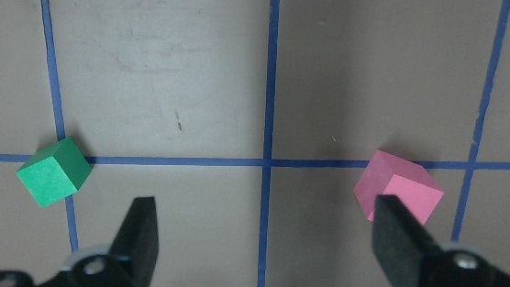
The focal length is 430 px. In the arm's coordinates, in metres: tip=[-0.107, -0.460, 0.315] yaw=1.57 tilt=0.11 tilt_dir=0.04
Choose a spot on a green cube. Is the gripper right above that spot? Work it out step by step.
Green cube: pixel (51, 171)
Where the gripper would land: (250, 50)
Gap right in the picture ≈ -0.209 m
Gap up in the picture ≈ -0.114 m
Picture right, in the arm's axes = (cos(yaw), sin(yaw)) = (cos(1.57), sin(1.57)) = (0.001, 1.000)
Picture up, in the arm's axes = (-sin(yaw), cos(yaw)) = (-1.000, 0.001)
Move = gap right × picture right + gap up × picture up = -0.209 × (0.001, 1.000) + (-0.114) × (-1.000, 0.001) = (0.114, -0.209) m
Goal = tip + move = (-0.107, -0.460) + (0.114, -0.209) = (0.007, -0.669) m
Distance to move = √(0.114² + (-0.209)²) = 0.238 m
Lined up (within 0.02 m)? 0.238 ≥ 0.02, so no
